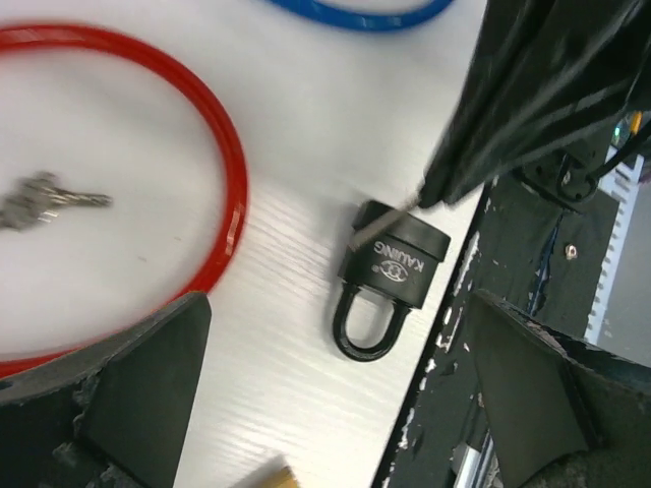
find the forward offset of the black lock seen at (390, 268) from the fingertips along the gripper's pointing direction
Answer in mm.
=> 67 millimeters more.
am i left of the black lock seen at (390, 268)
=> Yes.
